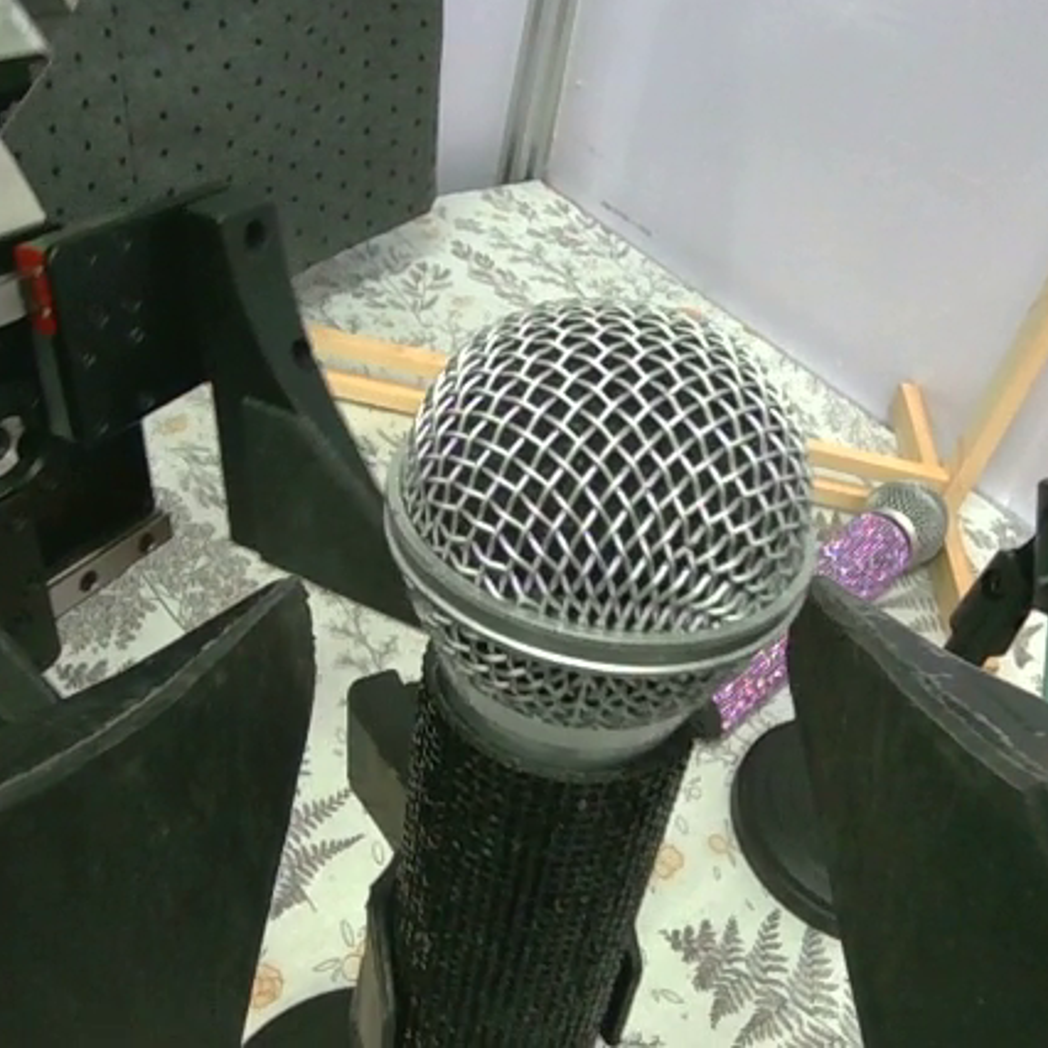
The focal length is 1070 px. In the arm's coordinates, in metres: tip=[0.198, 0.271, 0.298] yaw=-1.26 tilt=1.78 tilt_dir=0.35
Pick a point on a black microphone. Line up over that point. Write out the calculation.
Black microphone: pixel (599, 495)
Spot straight below the gripper: (548, 600)
Error right in the image ≈ -0.001 m
Error up in the image ≈ -0.020 m (measured in the arm's xy plane; from this camera angle, the point appears above the landing spot)
Image right, in the arm's axes = (cos(yaw), sin(yaw)) = (cos(-1.26), sin(-1.26)) = (0.306, -0.952)
Image up, in the arm's axes = (-sin(yaw), cos(yaw)) = (0.952, 0.306)
Move = error right × image right + error up × image up = -0.001 × (0.306, -0.952) + (-0.020) × (0.952, 0.306) = (-0.019, -0.005) m
New position = tip + move = (0.198, 0.271) + (-0.019, -0.005) = (0.179, 0.266) m
Distance to move = √((-0.019)² + (-0.005)²) = 0.01965 m
Lined up to begin with (within 0.02 m)? 0.01965 < 0.02, so yes
